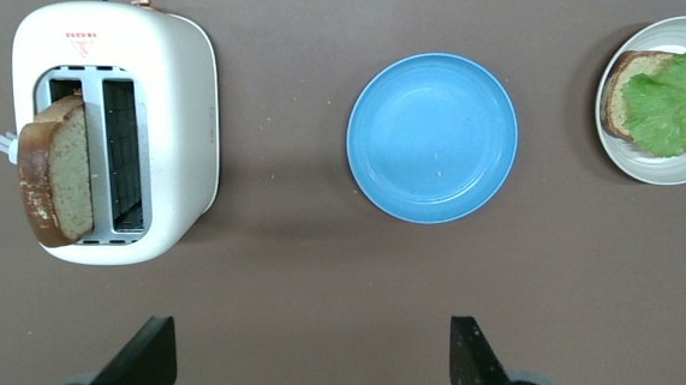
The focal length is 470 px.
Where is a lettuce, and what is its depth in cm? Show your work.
Position in the image: (674, 106)
Endpoints: (671, 58), (680, 154)
Span in pixels = √((680 - 671)² + (154 - 58)²) = 96 px
True span ≈ 11.3 cm
Depth = focal length × true span / span in pixels = 470 × 11.3 / 96 = 55.3 cm
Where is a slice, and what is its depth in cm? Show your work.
Position in the image: (53, 151)
Endpoints: (49, 107), (60, 245)
Span in pixels = √((60 - 49)² + (245 - 107)²) = 138 px
True span ≈ 10.3 cm
Depth = focal length × true span / span in pixels = 470 × 10.3 / 138 = 35.1 cm
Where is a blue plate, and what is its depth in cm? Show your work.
Position in the image: (431, 126)
Endpoints: (347, 137), (517, 137)
Span in pixels = 517 - 347 = 170 px
True span ≈ 19.8 cm
Depth = focal length × true span / span in pixels = 470 × 19.8 / 170 = 54.7 cm
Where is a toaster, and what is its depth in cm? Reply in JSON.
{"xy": [138, 61], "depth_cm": 36.9}
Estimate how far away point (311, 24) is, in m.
0.53
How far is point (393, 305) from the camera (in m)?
0.59
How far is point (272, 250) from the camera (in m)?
0.57
